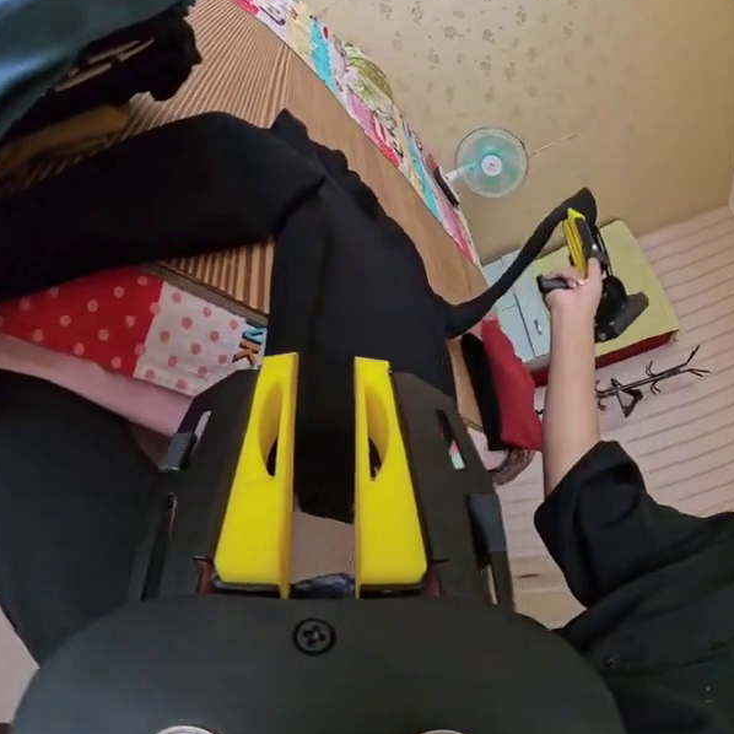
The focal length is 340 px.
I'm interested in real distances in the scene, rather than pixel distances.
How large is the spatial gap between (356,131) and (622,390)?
9.410 ft

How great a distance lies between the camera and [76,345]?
22.2cm

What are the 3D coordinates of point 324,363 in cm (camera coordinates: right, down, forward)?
(-5.4, -0.4, 44.0)

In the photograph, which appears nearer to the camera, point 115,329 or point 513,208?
point 115,329

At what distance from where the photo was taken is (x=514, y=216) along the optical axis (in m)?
2.61

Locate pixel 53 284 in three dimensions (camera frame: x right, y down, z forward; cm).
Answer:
(-25.1, -6.8, 20.1)

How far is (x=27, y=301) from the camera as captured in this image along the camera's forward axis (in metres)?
0.19

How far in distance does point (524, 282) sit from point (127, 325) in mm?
3060

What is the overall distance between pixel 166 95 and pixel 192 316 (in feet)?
0.90

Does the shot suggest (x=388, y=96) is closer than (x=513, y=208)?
Yes

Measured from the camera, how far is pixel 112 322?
246mm

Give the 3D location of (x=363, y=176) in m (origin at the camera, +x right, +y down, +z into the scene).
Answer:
(0.000, -0.524, 0.870)

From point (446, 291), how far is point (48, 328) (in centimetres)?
112.3

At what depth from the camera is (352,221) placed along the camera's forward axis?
2.167 ft

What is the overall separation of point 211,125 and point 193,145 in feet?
0.23

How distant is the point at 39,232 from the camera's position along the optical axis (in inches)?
7.40

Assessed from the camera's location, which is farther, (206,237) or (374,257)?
(374,257)

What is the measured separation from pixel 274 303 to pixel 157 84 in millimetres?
291

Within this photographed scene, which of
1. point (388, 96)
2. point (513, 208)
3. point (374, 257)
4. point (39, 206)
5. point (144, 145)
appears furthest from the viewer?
point (513, 208)

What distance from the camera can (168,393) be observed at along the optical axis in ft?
1.00

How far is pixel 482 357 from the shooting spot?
43.95 inches

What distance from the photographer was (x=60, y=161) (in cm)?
21.5

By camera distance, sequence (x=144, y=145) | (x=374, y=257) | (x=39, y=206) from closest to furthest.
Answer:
(x=39, y=206)
(x=144, y=145)
(x=374, y=257)
